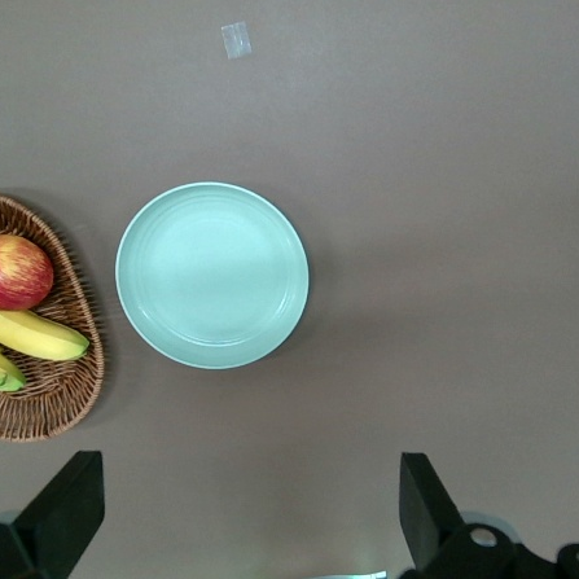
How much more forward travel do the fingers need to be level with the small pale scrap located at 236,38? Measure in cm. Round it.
34
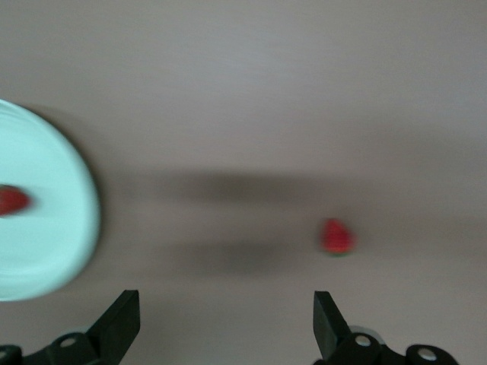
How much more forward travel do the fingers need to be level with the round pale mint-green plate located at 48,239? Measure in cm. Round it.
14
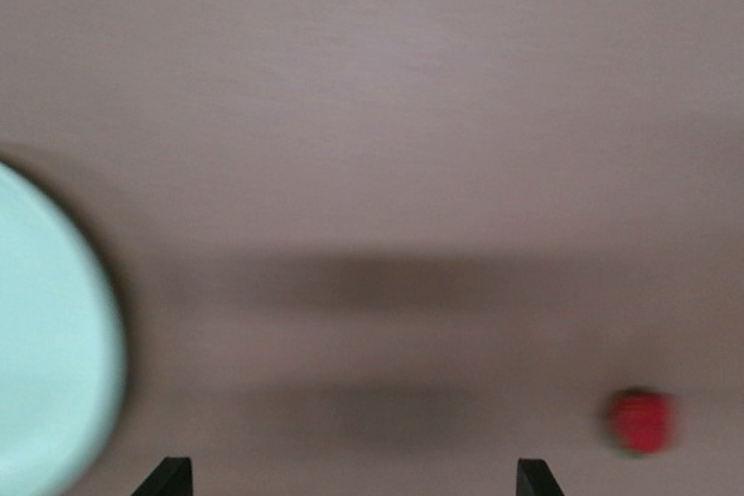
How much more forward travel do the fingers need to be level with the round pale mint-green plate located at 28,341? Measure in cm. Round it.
11
